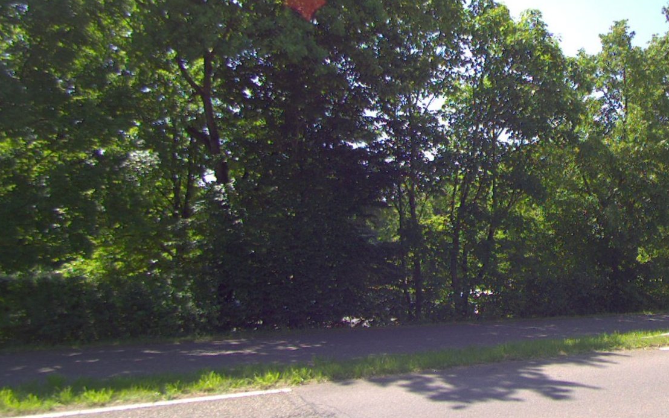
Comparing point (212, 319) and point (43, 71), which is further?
point (212, 319)

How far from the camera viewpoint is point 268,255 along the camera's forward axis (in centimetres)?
1222

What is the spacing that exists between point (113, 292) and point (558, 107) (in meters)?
10.4

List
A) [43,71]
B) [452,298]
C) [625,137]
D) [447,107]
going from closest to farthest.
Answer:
[43,71]
[452,298]
[447,107]
[625,137]

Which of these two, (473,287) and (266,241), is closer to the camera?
(266,241)

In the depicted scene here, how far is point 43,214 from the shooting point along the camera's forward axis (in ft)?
36.6

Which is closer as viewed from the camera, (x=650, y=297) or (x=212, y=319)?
(x=212, y=319)

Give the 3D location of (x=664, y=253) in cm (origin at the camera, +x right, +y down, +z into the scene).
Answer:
(1051, 135, 1757)

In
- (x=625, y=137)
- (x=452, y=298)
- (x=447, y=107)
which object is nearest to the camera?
(x=452, y=298)

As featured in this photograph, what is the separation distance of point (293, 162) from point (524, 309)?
6.70 metres

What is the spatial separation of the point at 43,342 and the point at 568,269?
11.9 metres

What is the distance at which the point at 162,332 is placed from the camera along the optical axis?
1122cm

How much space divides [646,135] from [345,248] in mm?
8817

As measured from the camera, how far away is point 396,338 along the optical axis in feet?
32.7

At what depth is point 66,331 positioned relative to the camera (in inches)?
441

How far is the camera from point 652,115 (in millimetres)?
15736

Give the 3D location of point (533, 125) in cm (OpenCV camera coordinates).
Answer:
(447, -184, 1298)

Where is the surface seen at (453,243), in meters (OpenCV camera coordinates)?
(2.79, 0.78, 13.70)

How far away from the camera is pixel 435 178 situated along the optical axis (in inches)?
472

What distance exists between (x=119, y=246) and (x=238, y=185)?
6854 mm

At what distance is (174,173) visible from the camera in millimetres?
19224

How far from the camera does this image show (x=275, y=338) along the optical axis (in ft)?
33.4

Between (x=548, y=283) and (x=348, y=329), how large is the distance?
20.9 feet
